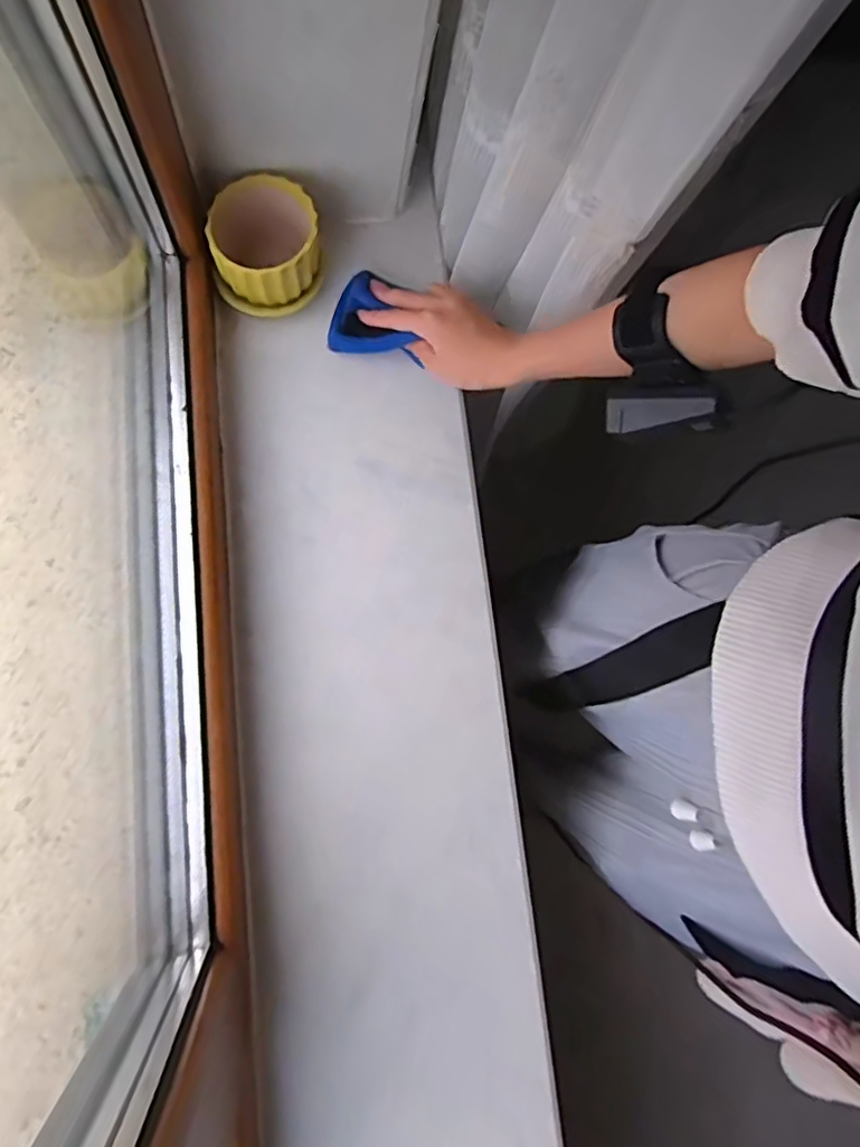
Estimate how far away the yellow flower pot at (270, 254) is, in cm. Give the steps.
Endpoints: (262, 171), (262, 317)
Physical size ≈ 12.0 cm
Size in the image = 317 - 171 = 146 px
Focal length ≈ 660 px
Depth = focal length · physical size / size in the image = 660 · 12.0 / 146 = 54.2 cm
